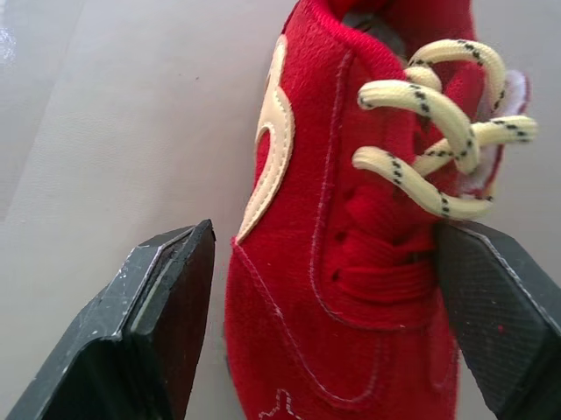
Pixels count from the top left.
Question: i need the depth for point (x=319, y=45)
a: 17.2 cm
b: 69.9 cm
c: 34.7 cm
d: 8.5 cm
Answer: d: 8.5 cm

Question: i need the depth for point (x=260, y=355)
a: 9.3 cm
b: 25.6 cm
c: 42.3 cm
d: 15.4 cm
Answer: a: 9.3 cm

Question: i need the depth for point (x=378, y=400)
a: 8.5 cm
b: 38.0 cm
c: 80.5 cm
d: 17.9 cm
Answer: a: 8.5 cm

